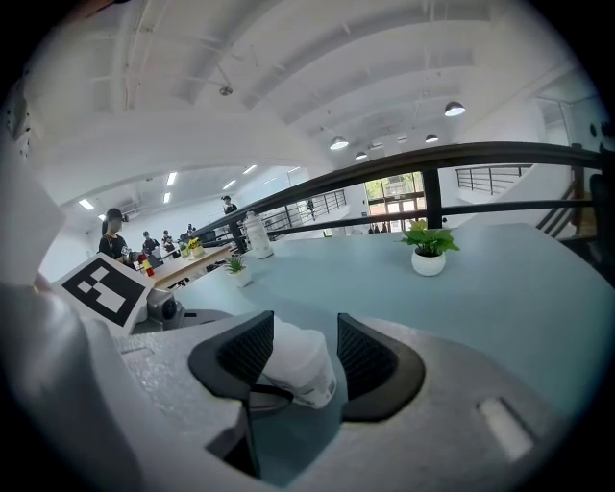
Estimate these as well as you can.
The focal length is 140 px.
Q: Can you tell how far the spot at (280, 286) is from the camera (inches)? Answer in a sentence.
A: The spot at (280, 286) sits 13.3 inches from the camera.
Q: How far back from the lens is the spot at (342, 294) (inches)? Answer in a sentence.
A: The distance between the lens and the spot at (342, 294) is 10.0 inches.
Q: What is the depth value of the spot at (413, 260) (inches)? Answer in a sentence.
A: Relative to the camera, the spot at (413, 260) sits at a depth of 8.9 inches.
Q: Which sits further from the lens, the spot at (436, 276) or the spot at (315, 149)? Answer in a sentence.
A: Given the spot at (315, 149) and the spot at (436, 276), the farther one from the lens is the spot at (315, 149).
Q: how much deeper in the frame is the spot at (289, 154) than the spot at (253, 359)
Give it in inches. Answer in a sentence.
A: The spot at (289, 154) sits deeper in the scene than the spot at (253, 359), by 161.0 inches.
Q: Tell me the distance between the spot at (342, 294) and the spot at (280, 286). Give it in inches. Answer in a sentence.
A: As the crow flies, the spot at (342, 294) to the spot at (280, 286) is 6.1 inches.
